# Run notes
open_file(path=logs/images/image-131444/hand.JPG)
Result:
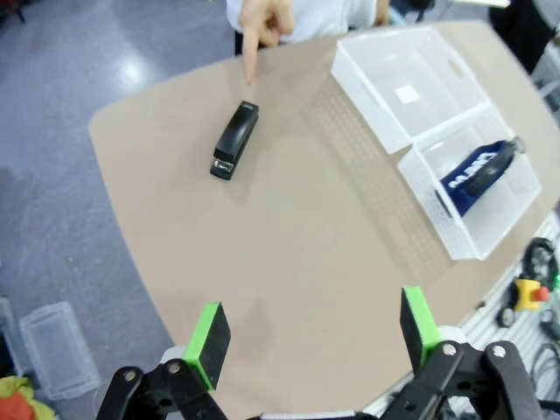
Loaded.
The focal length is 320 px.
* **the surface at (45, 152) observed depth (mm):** 1271
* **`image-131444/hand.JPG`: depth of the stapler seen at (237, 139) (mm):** 411
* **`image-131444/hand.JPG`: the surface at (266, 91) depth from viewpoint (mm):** 510
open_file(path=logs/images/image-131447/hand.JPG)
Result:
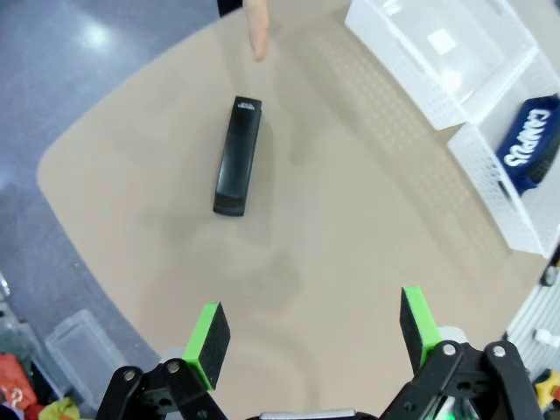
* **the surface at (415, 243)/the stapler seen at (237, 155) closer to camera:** stapler seen at (237, 155)
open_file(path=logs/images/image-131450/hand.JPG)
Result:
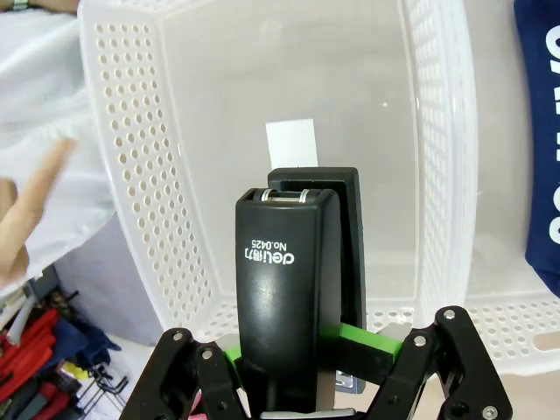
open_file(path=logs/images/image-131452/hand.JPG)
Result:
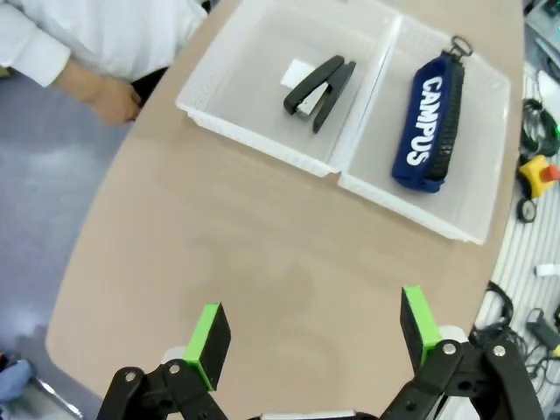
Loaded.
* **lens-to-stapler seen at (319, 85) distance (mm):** 421
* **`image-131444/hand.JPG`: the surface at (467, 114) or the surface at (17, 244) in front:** surface at (467, 114)
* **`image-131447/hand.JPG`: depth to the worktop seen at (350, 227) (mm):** 351
